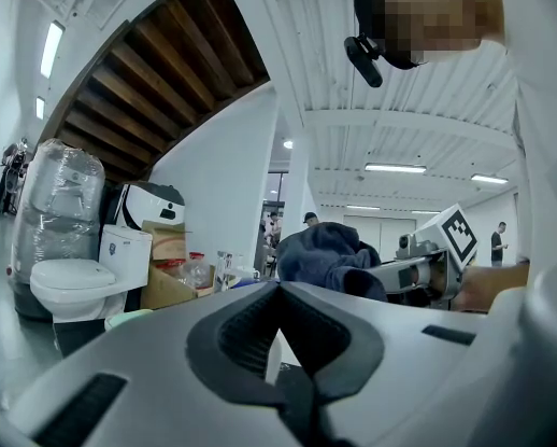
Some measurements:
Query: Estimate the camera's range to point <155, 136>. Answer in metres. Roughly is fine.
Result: 1.46 metres.
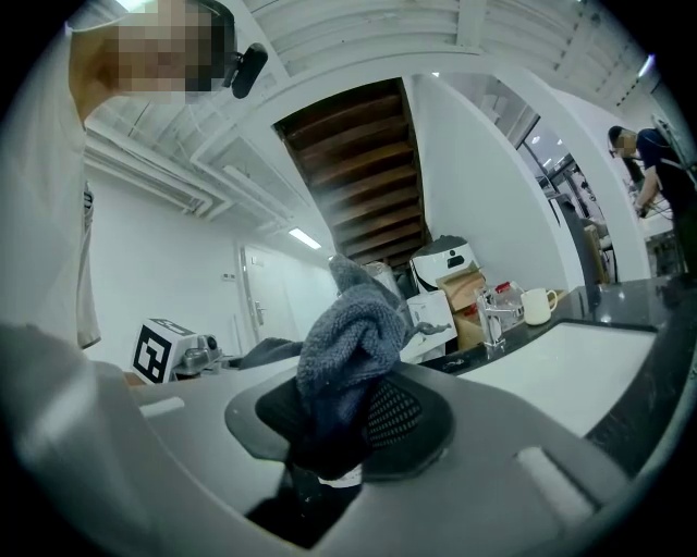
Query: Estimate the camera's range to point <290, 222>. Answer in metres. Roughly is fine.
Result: 2.58 metres.
